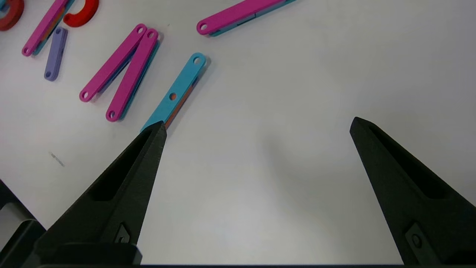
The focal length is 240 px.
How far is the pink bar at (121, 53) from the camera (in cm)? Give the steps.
Actual size ≈ 12.8 cm
Edges: (82, 100), (145, 25)
Size in the image = √((145 - 82)² + (100 - 25)²) = 98 px
Depth = focal length · actual size / size in the image = 240 · 12.8 / 98 = 31.3 cm
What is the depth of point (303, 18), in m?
0.268
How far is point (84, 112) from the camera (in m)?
0.325
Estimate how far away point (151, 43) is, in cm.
30.3
